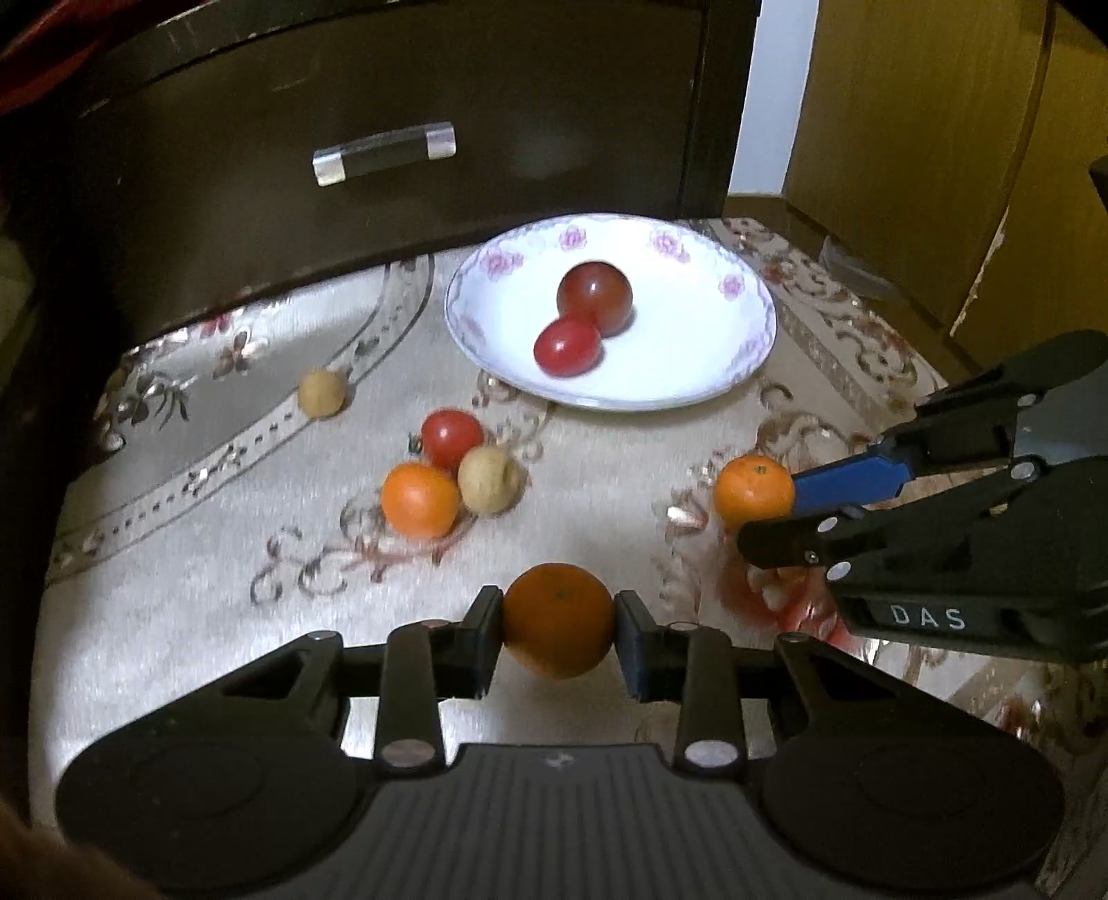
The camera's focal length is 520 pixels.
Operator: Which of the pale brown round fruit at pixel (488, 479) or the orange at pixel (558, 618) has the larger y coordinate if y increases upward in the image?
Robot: The pale brown round fruit
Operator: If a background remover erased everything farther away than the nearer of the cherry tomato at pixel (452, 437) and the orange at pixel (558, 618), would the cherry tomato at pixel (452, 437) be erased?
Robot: Yes
